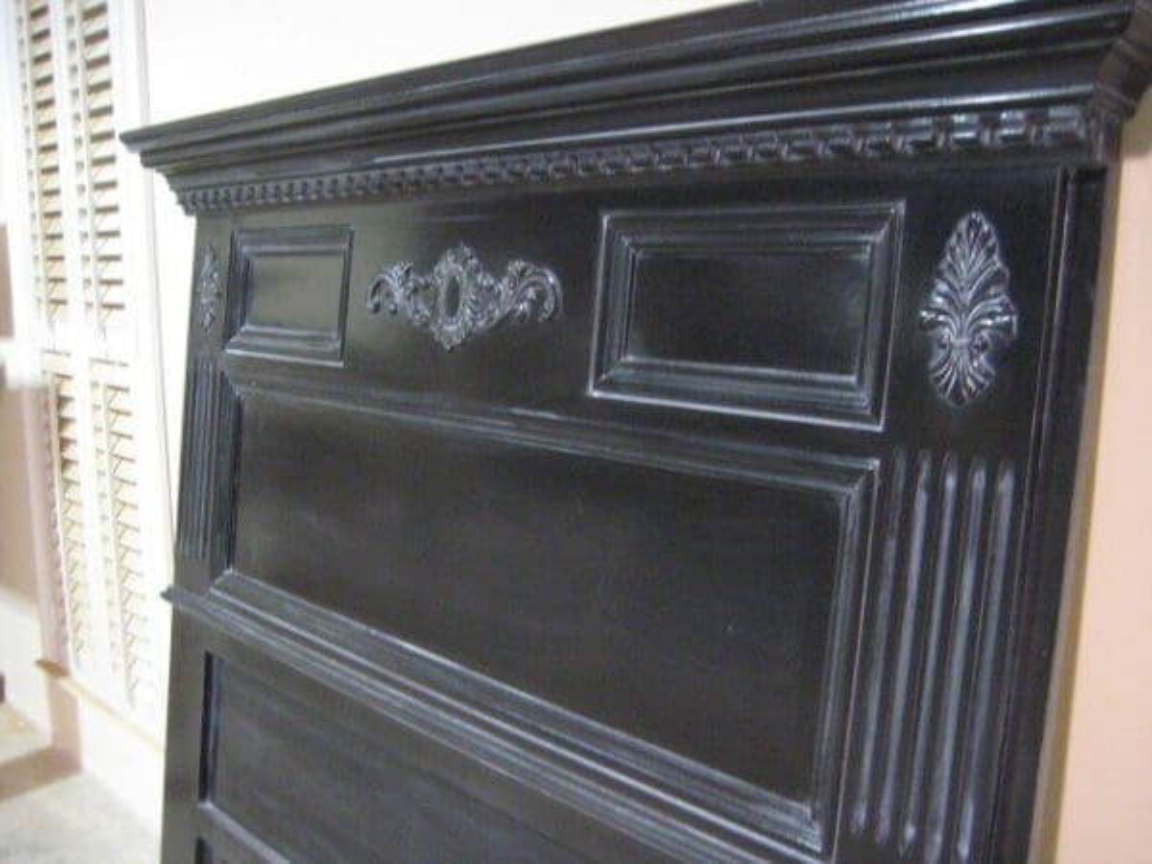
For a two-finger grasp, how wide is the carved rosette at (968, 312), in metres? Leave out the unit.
0.09
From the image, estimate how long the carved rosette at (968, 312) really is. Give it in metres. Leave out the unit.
0.17
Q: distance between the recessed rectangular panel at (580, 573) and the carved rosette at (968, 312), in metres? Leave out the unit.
0.54
